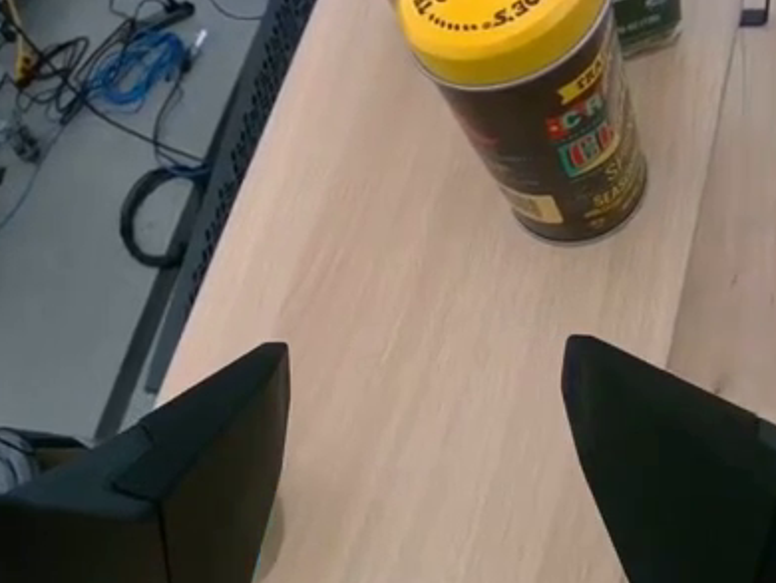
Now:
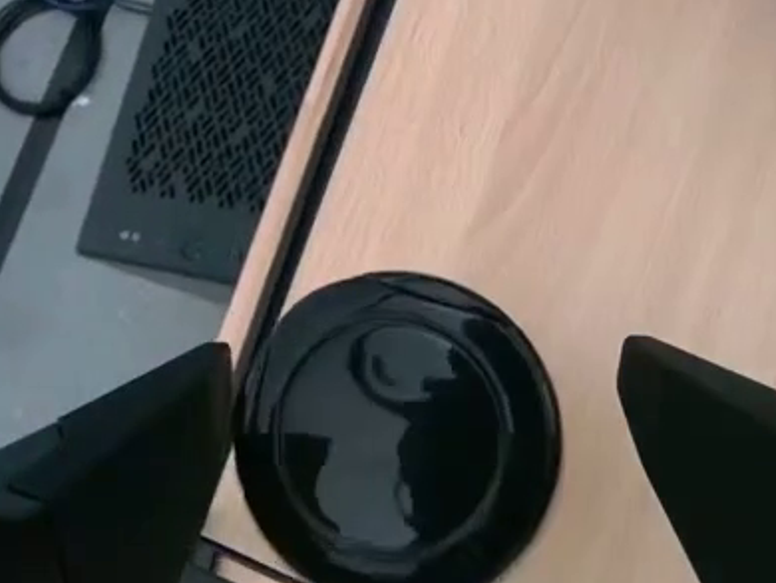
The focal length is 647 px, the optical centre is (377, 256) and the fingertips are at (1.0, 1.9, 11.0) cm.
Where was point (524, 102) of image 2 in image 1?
[297, 285]
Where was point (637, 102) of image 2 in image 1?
[368, 280]
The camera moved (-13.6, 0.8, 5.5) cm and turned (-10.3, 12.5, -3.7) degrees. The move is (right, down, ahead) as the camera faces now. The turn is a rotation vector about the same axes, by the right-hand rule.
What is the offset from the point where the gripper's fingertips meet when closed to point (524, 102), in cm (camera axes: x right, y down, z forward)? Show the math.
Match in image 1: (297, 285)
Lens distortion: small
Corrected for the turn = (297, 285) rotated by (10.3, -12.5, 3.7) degrees = (148, 156)
Parallax in x = 148 - 524 = -376 px
Pixels from centre = 148 - 377 = -229 px
Depth = (focal length * move right - pixels from centre * move ahead) / parallax = (647 * (-13.6) - (-229) * 5.5) / (-376) = (-8799.2 - (-1259.5)) / (-376) = -7539.7 / (-376) = 20.1 cm
Right of the camera = (x - centre x) * depth / focal length = (524 - 377) * 20.1 / 647 = 4.6 cm
Down from the camera = (y - centre y) * depth / focal length = (102 - 256) * 20.1 / 647 = -4.8 cm
From the fingertips = (right, down, depth) - fingertips = (4.6, -4.8, 20.1) - (1.0, 1.9, 11.0) = (3.6, -6.7, 9.1) cm
Between the fingers? no
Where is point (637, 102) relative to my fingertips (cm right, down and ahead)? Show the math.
Match in image 1: (368, 280)
Lens distortion: small
Corrected for the turn = (368, 280) rotated by (10.3, -12.5, 3.7) degrees = (225, 156)
Parallax in x = 225 - 637 = -412 px
Pixels from centre = 225 - 377 = -152 px
Depth = (focal length * move right - pixels from centre * move ahead) / parallax = (647 * (-13.6) - (-152) * 5.5) / (-412) = (-8799.2 - (-836)) / (-412) = -7963.2 / (-412) = 19.3 cm
Right of the camera = (x - centre x) * depth / focal length = (637 - 377) * 19.3 / 647 = 7.8 cm
Down from the camera = (y - centre y) * depth / focal length = (102 - 256) * 19.3 / 647 = -4.6 cm
From the fingertips = (right, down, depth) - fingertips = (7.8, -4.6, 19.3) - (1.0, 1.9, 11.0) = (6.8, -6.5, 8.3) cm
Between the fingers? no
